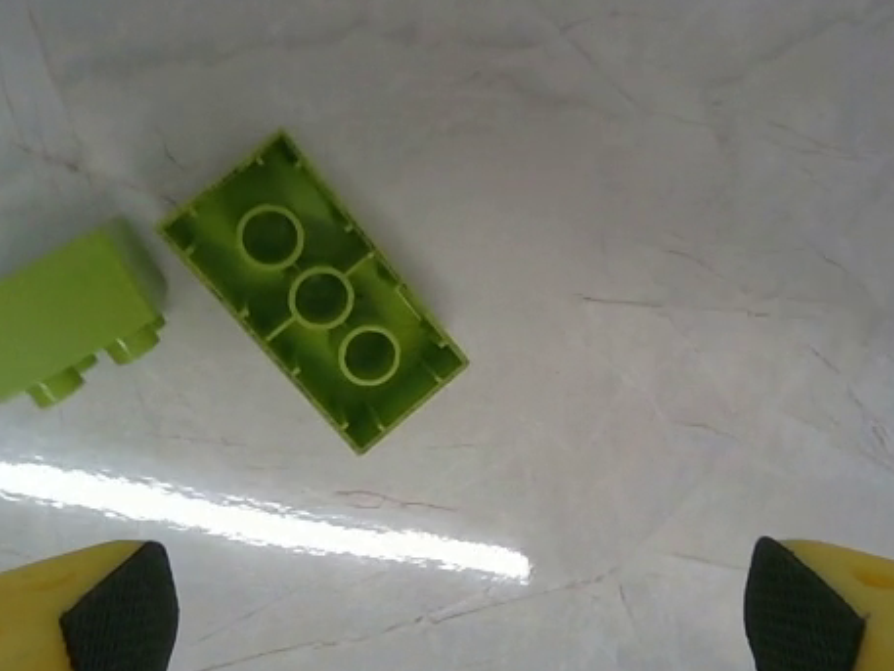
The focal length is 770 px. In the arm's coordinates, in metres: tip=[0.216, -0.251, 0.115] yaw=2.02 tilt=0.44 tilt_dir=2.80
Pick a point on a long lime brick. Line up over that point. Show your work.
Long lime brick: at (313, 296)
Where the gripper would land: (345, 410)
Error right in the picture ≈ -0.006 m
Error up in the picture ≈ 0.025 m
Picture right, in the arm's axes = (cos(yaw), sin(yaw)) = (cos(2.02), sin(2.02)) = (-0.434, 0.901)
Picture up, in the arm's axes = (-sin(yaw), cos(yaw)) = (-0.901, -0.434)
Move = error right * picture right + error up * picture up = -0.006 * (-0.434, 0.901) + 0.025 * (-0.901, -0.434) = (-0.020, -0.016) m
Target = tip + move = (0.216, -0.251) + (-0.020, -0.016) = (0.196, -0.267) m
Length of the move = sqrt((-0.020)^2 + (-0.016)^2) = 0.026 m
Already lined up (within 0.02 m)? 0.026 >= 0.02, so no
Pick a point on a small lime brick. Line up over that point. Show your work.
Small lime brick: at (51, 313)
Where the gripper would land: (345, 410)
Error right in the picture ≈ -0.053 m
Error up in the picture ≈ 0.026 m
Picture right, in the arm's axes = (cos(yaw), sin(yaw)) = (cos(2.02), sin(2.02)) = (-0.434, 0.901)
Picture up, in the arm's axes = (-sin(yaw), cos(yaw)) = (-0.901, -0.434)
Move = error right * picture right + error up * picture up = -0.053 * (-0.434, 0.901) + 0.026 * (-0.901, -0.434) = (0.000, -0.059) m
Target = tip + move = (0.216, -0.251) + (0.000, -0.059) = (0.216, -0.310) m
Length of the move = sqrt(0.000^2 + (-0.059)^2) = 0.059 m
Already lined up (within 0.02 m)? 0.059 >= 0.02, so no
